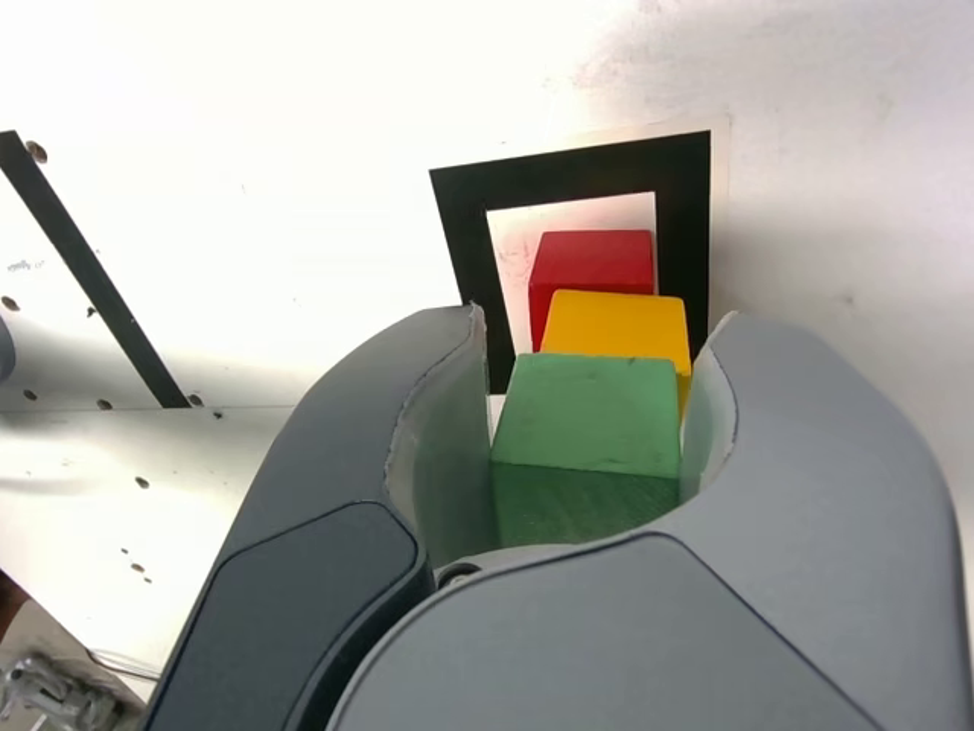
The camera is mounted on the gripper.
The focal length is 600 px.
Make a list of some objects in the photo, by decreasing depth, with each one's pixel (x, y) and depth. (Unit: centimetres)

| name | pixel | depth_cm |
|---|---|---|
| red block | [603, 261] | 19.8 |
| yellow block | [583, 323] | 17.4 |

